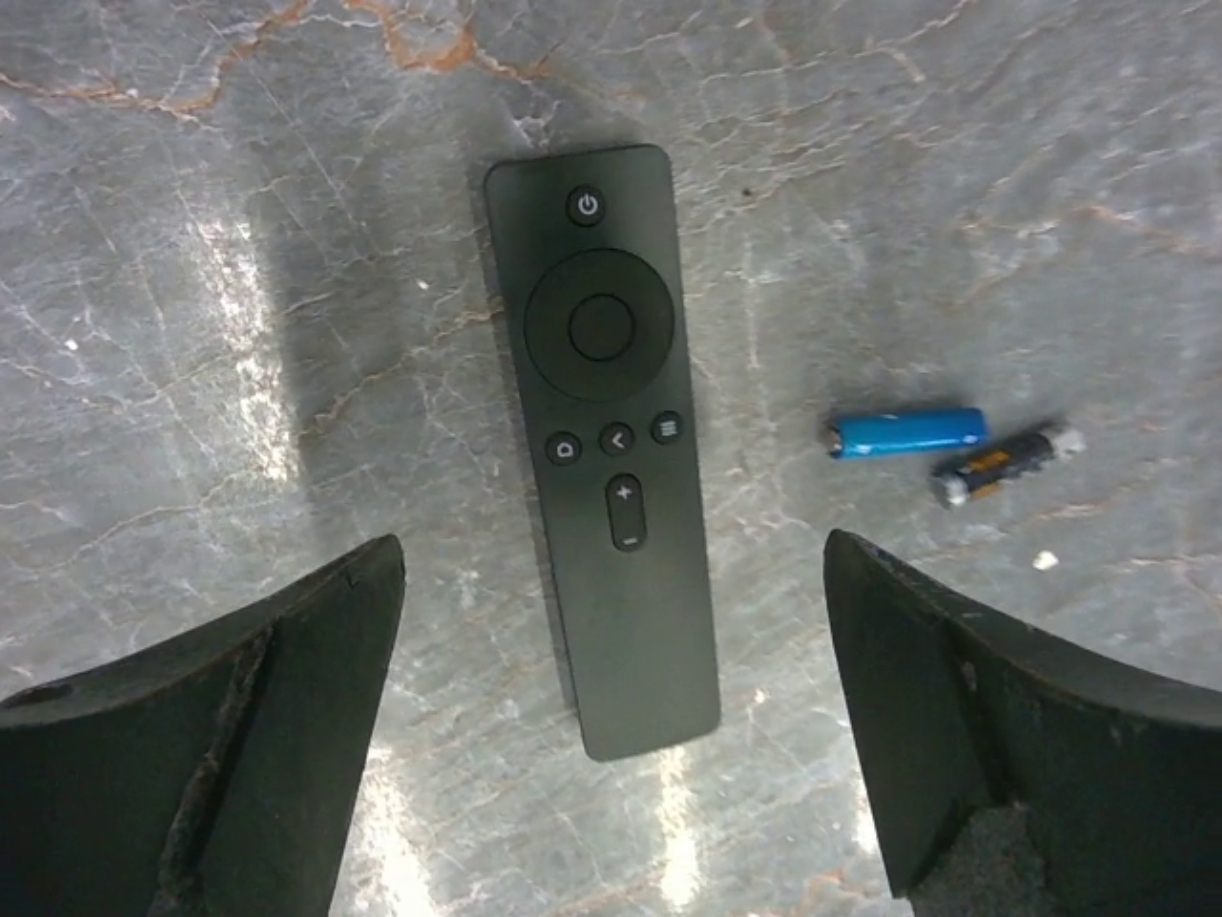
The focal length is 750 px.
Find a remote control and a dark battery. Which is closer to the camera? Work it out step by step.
Remote control: at (583, 220), depth ≈ 14.8 cm
Dark battery: at (974, 476), depth ≈ 20.2 cm
Comparison: 14.8 < 20.2
Closer to the camera: remote control
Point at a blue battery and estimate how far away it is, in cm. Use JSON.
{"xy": [923, 430], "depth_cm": 19.1}
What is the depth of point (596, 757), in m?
0.20
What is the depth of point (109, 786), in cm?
6.4
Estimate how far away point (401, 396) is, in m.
0.17
